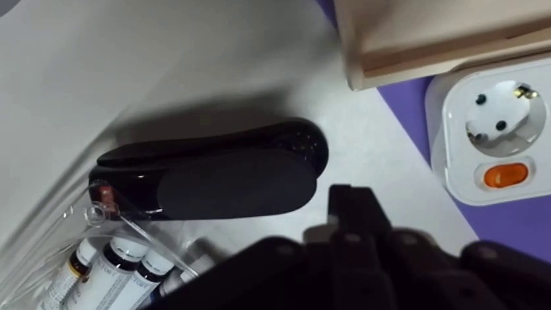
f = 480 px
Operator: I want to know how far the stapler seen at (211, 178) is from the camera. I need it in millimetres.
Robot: about 242 millimetres
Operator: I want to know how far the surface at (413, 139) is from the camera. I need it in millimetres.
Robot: about 291 millimetres
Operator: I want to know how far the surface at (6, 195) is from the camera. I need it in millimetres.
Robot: about 310 millimetres
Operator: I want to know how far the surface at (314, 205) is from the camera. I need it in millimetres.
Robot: about 306 millimetres
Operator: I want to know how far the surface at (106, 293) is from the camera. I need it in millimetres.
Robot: about 285 millimetres
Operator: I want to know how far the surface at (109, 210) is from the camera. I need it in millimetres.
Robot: about 255 millimetres
